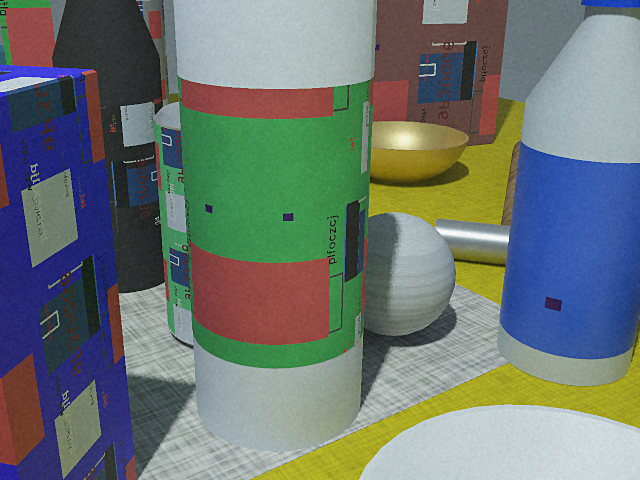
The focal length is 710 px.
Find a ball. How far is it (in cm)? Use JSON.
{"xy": [405, 274], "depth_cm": 35.1}
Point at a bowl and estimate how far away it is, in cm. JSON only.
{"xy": [413, 161], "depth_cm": 62.1}
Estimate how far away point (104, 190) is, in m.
0.23
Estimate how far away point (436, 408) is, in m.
0.33
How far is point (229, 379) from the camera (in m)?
0.29
